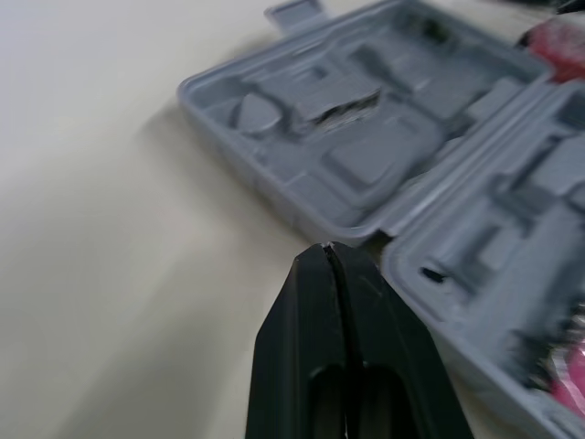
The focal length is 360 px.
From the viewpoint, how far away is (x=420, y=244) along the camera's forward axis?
14.3 centimetres

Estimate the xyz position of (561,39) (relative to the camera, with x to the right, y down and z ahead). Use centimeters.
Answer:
(19.6, -13.6, 26.1)

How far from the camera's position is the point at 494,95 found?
21.0 cm

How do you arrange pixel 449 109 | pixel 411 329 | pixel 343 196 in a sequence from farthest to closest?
pixel 449 109
pixel 343 196
pixel 411 329

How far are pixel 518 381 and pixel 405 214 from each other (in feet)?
0.230

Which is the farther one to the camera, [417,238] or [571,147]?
[571,147]

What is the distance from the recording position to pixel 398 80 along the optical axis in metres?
0.225

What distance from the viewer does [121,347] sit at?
118 millimetres

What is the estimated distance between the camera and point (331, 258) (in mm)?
83

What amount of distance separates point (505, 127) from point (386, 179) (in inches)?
3.06

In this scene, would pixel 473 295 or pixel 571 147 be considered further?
pixel 571 147

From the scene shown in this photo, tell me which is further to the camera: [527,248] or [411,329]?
[527,248]

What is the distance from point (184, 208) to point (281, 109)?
0.080 m

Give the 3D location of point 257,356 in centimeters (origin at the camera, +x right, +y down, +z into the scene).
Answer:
(-0.7, 2.3, 6.1)

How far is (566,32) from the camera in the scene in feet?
0.883

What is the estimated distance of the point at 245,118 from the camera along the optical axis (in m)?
0.188

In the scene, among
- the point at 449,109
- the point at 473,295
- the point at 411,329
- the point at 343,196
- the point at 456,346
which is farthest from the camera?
the point at 449,109

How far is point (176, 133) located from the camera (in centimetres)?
18.0

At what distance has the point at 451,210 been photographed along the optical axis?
0.156 m

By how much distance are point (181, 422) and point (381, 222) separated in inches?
3.88

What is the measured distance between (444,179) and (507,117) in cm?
7.3

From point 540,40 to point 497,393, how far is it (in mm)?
265

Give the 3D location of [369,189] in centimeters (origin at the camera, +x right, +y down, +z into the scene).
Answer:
(3.4, -1.5, 16.8)
